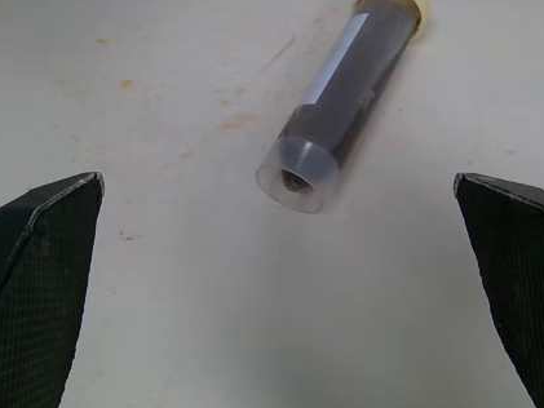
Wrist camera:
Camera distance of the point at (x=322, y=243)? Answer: Around 19 centimeters.
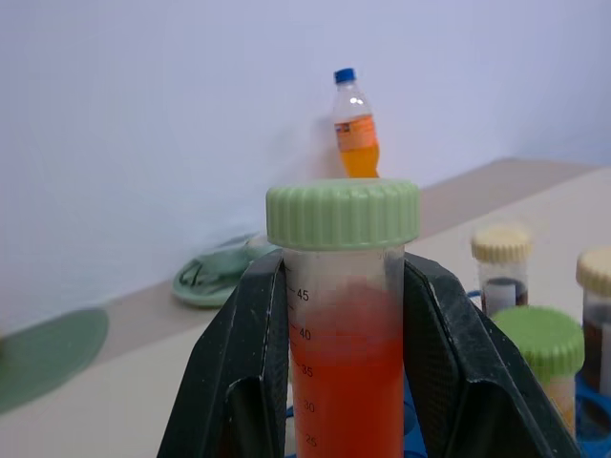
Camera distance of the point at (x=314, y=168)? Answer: Around 66 centimeters.
